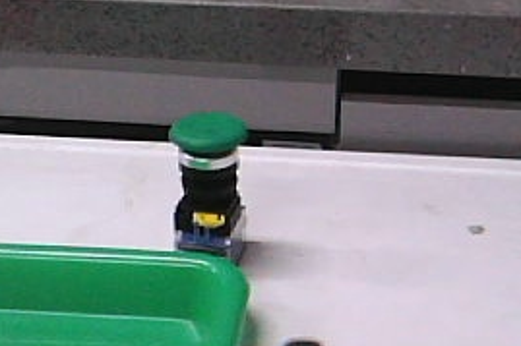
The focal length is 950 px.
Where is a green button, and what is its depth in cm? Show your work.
Pixel: (206, 132)
Endpoints: (171, 134), (246, 134)
Size in the image = 246 - 171 = 75 px
Real size ≈ 3.6 cm
Depth = focal length × real size / size in the image = 950 × 3.6 / 75 = 45.6 cm
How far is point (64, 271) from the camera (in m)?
0.443
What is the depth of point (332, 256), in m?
0.495
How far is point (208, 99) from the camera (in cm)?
61.0
